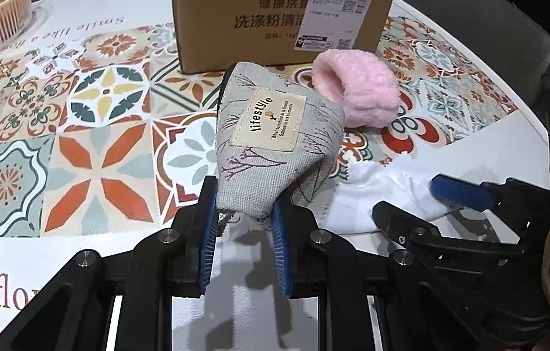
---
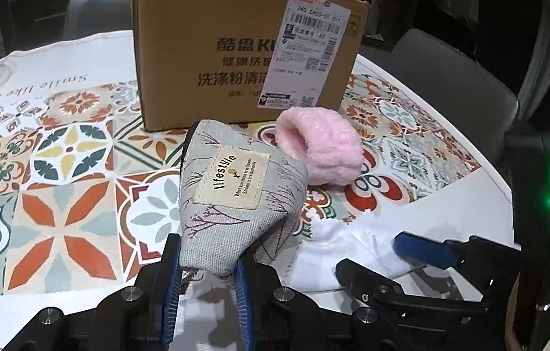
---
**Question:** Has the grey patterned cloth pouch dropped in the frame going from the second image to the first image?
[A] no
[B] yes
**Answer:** A

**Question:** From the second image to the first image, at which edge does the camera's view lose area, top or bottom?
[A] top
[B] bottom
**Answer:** A

